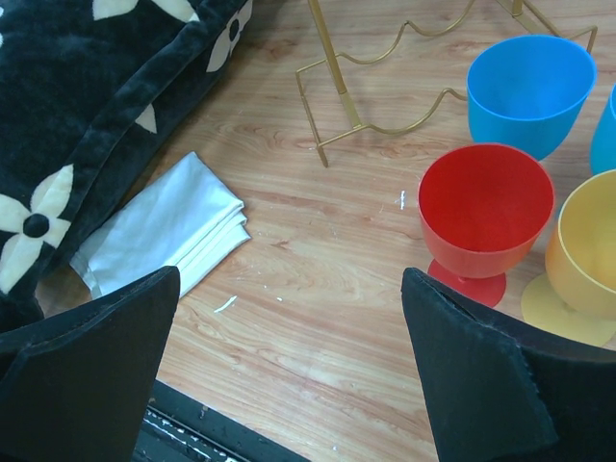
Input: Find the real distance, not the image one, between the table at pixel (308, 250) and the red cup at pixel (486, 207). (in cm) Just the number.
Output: 21.5
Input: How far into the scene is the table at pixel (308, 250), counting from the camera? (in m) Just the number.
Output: 0.457
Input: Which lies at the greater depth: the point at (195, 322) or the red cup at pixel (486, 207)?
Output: point at (195, 322)
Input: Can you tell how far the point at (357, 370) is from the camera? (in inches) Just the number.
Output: 14.8
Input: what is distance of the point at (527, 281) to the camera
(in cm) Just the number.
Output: 36.2
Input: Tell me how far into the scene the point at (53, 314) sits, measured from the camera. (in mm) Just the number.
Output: 546
